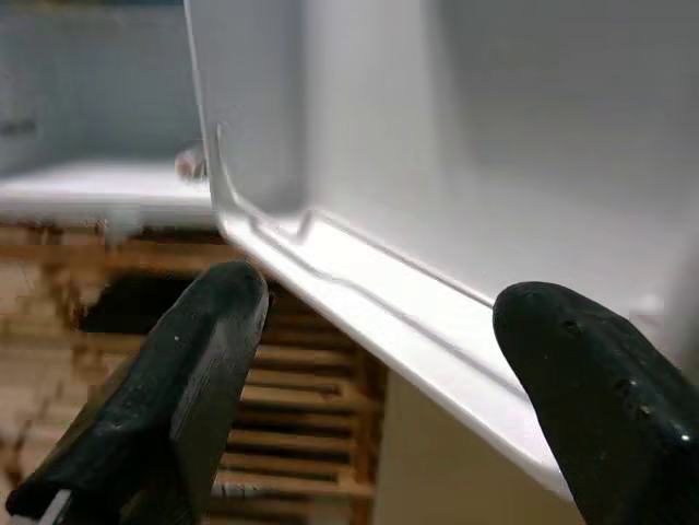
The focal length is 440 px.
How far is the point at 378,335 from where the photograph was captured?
247 millimetres

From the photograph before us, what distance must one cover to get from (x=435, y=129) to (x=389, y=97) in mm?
41

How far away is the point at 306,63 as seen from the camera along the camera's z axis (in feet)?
1.044

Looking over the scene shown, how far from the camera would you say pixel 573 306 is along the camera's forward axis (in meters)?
0.080

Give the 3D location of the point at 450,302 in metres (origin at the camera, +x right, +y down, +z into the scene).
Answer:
(0.057, 0.025, 0.248)

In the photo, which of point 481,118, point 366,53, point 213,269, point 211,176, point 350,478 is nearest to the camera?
point 213,269

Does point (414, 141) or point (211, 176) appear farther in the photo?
point (211, 176)

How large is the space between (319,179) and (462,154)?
0.463 ft

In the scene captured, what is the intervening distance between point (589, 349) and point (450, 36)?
0.195 metres

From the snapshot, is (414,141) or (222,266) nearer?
(222,266)

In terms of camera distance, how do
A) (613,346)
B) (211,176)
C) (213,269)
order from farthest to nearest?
(211,176)
(213,269)
(613,346)

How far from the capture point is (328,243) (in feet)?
1.075

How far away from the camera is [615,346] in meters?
0.068

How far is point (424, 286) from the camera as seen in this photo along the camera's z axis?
264 mm

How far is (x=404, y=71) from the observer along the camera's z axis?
0.818 feet

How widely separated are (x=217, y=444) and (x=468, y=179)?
19.4 cm

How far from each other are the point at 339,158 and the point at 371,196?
4.2cm

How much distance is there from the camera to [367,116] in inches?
11.22

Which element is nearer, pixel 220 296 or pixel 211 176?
pixel 220 296

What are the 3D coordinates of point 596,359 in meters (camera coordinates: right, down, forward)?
(0.038, 0.016, 0.068)

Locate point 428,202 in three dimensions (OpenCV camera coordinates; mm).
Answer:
(47, -32, 261)

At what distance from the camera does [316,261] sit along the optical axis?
0.304 metres

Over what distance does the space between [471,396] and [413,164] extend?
0.441 ft
